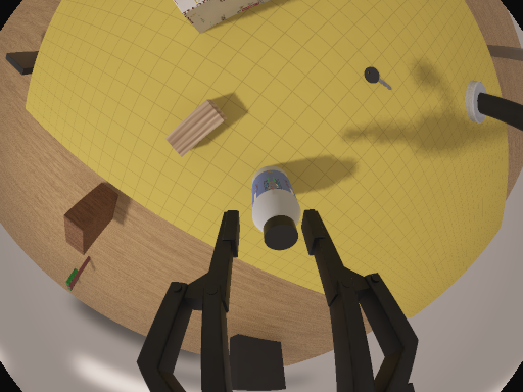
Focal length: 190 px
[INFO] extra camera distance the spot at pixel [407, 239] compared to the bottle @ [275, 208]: 0.167 meters
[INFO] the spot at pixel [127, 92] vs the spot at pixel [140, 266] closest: the spot at pixel [127, 92]
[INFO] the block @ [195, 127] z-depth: 0.189 meters
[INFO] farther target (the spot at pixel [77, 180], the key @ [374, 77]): the spot at pixel [77, 180]
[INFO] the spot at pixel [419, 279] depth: 0.451 meters
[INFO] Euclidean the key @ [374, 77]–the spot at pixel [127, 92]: 0.321 meters
